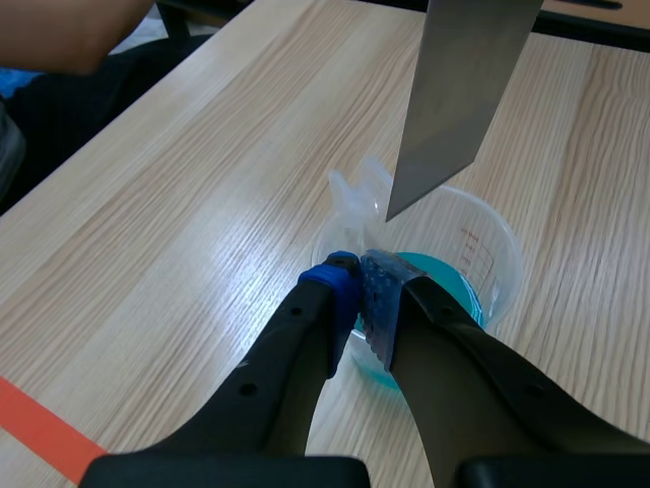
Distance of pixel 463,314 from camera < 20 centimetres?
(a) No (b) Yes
b
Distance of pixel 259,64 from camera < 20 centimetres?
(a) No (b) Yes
a
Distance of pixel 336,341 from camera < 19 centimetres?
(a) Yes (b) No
a
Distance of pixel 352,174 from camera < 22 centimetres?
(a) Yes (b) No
b
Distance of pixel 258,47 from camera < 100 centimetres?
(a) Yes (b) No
a
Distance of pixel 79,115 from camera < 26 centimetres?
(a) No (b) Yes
a
